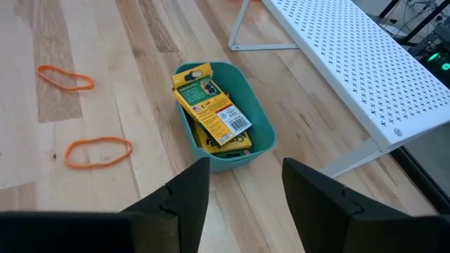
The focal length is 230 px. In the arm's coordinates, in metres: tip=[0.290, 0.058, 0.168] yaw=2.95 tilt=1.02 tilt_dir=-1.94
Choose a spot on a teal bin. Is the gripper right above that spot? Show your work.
Teal bin: at (228, 77)
Spot straight below the gripper: (189, 241)
Offset right in the picture ≈ 0.032 m
Offset up in the picture ≈ 0.226 m
Picture right, in the arm's axes = (cos(yaw), sin(yaw)) = (cos(2.95), sin(2.95)) = (-0.982, 0.190)
Picture up, in the arm's axes = (-sin(yaw), cos(yaw)) = (-0.190, -0.982)
Move = offset right × picture right + offset up × picture up = 0.032 × (-0.982, 0.190) + 0.226 × (-0.190, -0.982) = (-0.074, -0.216) m
New position = tip + move = (0.290, 0.058) + (-0.074, -0.216) = (0.216, -0.158) m
Distance to move = √((-0.074)² + (-0.216)²) = 0.228 m
Lined up (within 0.02 m)? 0.228 ≥ 0.02, so no
